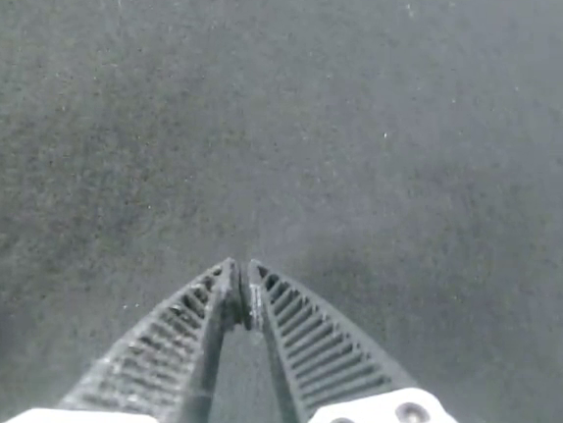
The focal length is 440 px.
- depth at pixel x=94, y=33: 0.22 m
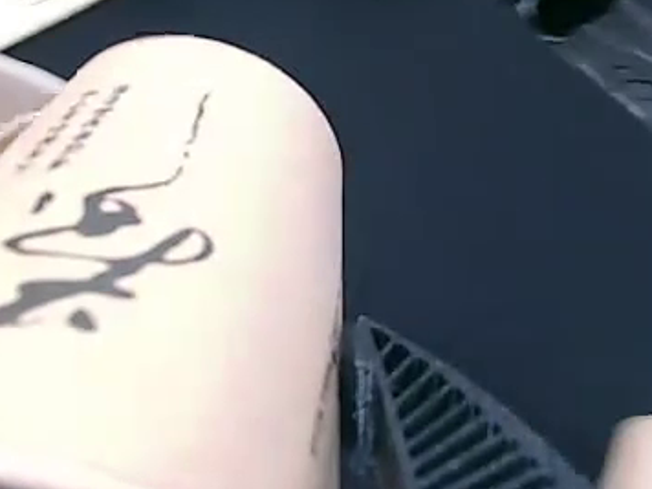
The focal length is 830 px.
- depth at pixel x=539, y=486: 0.10 m
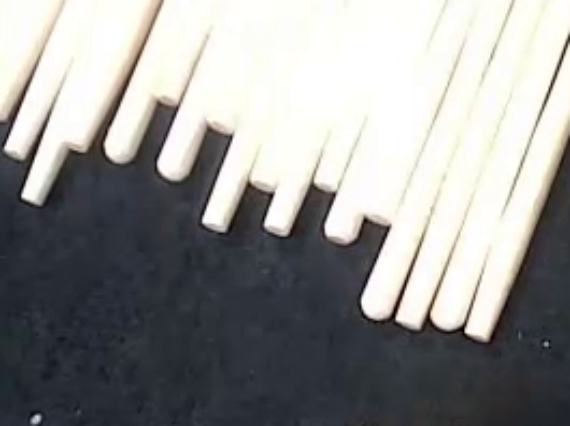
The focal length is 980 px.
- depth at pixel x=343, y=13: 0.18 m
